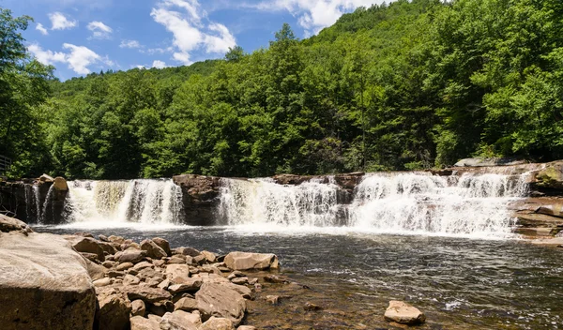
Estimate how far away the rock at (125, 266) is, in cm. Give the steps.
Edge pixels: (115, 268), (133, 263)
Physical size ≈ 37.7 cm
Apparent size = √((133 - 115)² + (268 - 263)²) = 19 px
Focal length ≈ 350 px
Distance = focal length × physical size / apparent size = 350 × 37.7 / 19 = 694.5 cm
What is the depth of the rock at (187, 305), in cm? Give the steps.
Edge pixels: (174, 303), (197, 305)
Physical size ≈ 34.5 cm
Apparent size = √((197 - 174)² + (305 - 303)²) = 23 px
Distance = focal length × physical size / apparent size = 350 × 34.5 / 23 = 525.0 cm
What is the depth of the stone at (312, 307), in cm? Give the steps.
Edge pixels: (304, 304), (322, 309)
Physical size ≈ 31.9 cm
Apparent size = √((322 - 304)² + (309 - 304)²) = 19 px
Distance = focal length × physical size / apparent size = 350 × 31.9 / 19 = 587.6 cm
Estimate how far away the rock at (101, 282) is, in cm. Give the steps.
Edge pixels: (93, 285), (111, 279)
Physical size ≈ 29.7 cm
Apparent size = √((111 - 93)² + (285 - 279)²) = 19 px
Distance = focal length × physical size / apparent size = 350 × 29.7 / 19 = 547.1 cm
